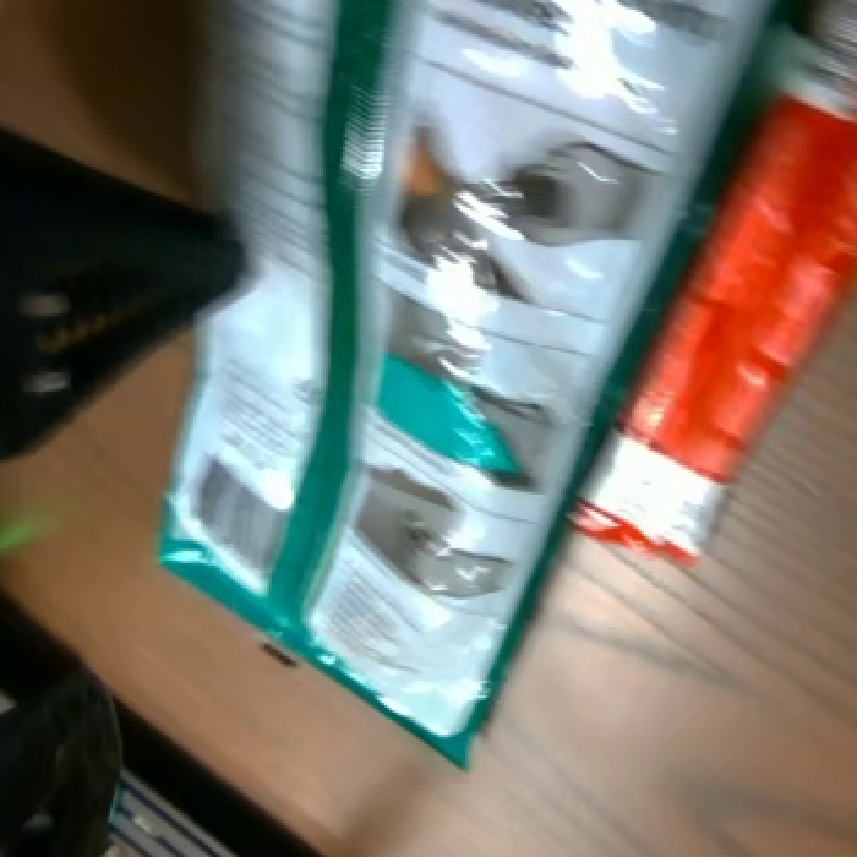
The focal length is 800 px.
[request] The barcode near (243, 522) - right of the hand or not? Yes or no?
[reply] No
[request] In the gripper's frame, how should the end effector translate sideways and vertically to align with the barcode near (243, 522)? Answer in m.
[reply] Move 0.089 metres left and 0.069 metres down.
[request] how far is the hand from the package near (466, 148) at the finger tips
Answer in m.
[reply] Something like 0.141 metres.
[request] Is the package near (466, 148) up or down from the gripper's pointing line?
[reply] Move the gripper up.
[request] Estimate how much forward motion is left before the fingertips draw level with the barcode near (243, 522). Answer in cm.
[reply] Approx. 16.3 centimetres.
